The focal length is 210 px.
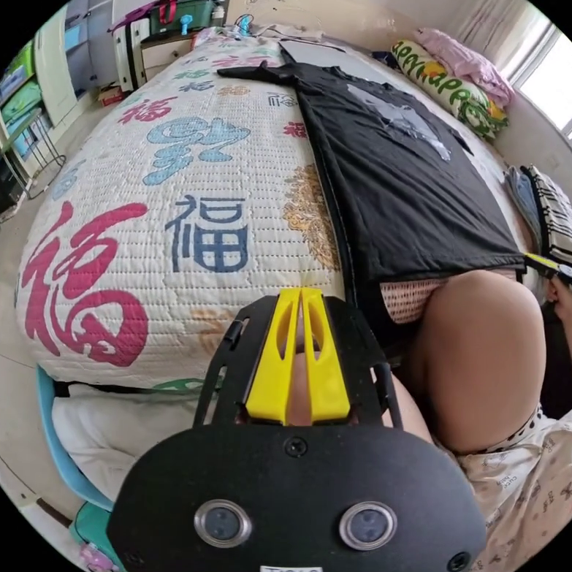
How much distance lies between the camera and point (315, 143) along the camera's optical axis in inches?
10.95

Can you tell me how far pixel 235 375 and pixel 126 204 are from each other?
0.243m

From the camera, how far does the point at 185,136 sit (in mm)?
261

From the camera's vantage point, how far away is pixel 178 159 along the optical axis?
0.236m

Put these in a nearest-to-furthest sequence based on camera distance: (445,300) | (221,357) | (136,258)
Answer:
(221,357)
(136,258)
(445,300)

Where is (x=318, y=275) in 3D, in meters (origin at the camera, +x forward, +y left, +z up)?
(0.209, -0.034, 0.011)

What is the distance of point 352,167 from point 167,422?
1.845 feet

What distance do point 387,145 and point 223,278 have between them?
0.383 metres

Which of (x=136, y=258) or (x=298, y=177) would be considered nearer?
(x=136, y=258)

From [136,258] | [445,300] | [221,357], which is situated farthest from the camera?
[445,300]

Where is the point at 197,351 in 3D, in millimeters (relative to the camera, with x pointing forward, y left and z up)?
(201, 94, -69)

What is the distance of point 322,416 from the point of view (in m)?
0.059

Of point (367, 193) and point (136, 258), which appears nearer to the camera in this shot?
point (136, 258)

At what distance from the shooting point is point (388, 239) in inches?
9.18

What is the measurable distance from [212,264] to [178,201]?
0.094 m

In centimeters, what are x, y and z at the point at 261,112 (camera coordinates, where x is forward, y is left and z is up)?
(31.1, 5.2, 33.0)

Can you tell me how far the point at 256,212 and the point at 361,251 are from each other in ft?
0.415

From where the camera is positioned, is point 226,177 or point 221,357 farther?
point 226,177

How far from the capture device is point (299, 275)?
0.205m

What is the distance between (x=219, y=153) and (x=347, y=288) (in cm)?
25.5

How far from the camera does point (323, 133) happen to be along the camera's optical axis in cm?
28.3

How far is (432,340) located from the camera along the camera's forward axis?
0.237m

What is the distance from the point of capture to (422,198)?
27.5cm
